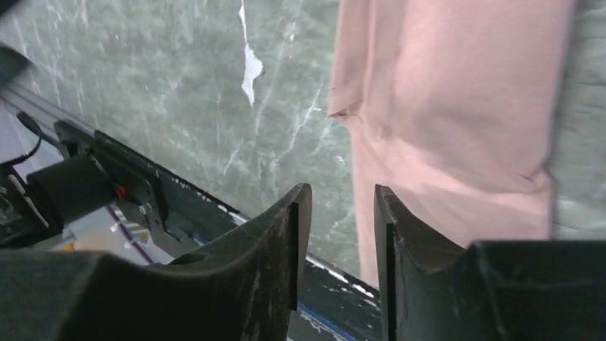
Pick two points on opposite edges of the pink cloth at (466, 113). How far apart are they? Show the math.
Real size ≈ 10.0 cm
Edges: (330, 99), (551, 123)
Size in pixels = √((551 − 330)² + (123 − 99)²) = 222 px
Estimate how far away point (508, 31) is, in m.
0.132
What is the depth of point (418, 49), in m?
0.153
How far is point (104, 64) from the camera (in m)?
0.321
